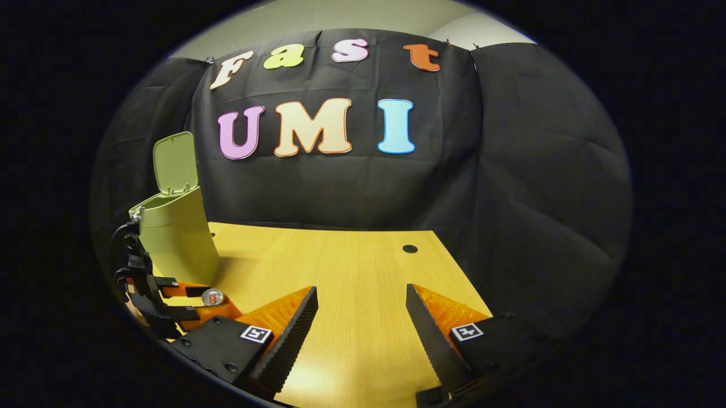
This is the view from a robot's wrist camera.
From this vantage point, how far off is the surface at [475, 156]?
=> approximately 0.706m
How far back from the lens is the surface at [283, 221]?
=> approximately 0.818m
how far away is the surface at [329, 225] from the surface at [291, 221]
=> approximately 0.176m
